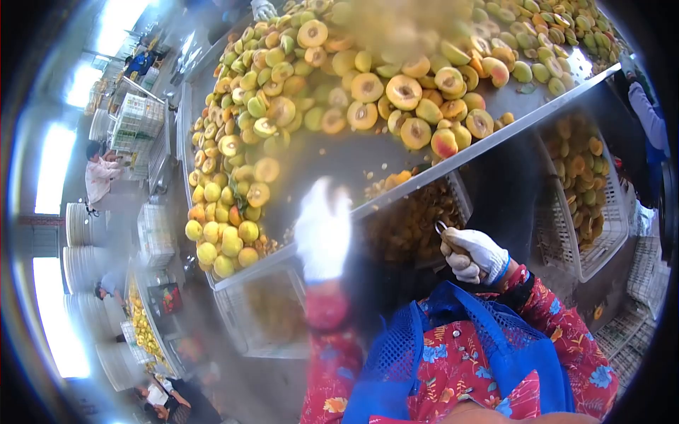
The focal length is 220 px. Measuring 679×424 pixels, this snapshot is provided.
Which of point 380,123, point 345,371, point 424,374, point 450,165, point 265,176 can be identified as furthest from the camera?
point 265,176

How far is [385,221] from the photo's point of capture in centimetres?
63.2

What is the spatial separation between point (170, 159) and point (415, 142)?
2.12m

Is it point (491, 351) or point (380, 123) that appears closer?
point (491, 351)

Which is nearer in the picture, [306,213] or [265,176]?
[306,213]

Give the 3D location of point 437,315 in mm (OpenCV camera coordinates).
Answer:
(177, 199, 360)

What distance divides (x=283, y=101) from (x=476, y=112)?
439 millimetres

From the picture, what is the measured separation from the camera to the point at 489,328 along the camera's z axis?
0.658 ft

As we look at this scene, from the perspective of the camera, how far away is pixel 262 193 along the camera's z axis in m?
0.53

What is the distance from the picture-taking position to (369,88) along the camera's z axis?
0.40 m

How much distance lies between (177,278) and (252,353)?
4.856 feet

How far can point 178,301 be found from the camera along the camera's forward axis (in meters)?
1.50

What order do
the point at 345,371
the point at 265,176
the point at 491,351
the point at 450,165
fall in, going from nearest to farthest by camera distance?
the point at 491,351, the point at 345,371, the point at 450,165, the point at 265,176

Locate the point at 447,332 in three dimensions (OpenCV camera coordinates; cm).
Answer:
(17.1, 20.2, 29.7)

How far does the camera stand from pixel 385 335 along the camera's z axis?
0.914ft

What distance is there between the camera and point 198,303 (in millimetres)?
1428

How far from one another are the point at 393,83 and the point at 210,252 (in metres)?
0.62

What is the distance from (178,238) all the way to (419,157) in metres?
2.03

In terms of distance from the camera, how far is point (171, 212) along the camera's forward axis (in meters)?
1.63

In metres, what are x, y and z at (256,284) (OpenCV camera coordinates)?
(-0.447, 0.356, 0.981)

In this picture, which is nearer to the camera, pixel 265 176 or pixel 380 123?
pixel 380 123

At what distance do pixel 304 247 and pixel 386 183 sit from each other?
0.21 meters

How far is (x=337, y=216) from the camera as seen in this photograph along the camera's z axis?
1.073 feet
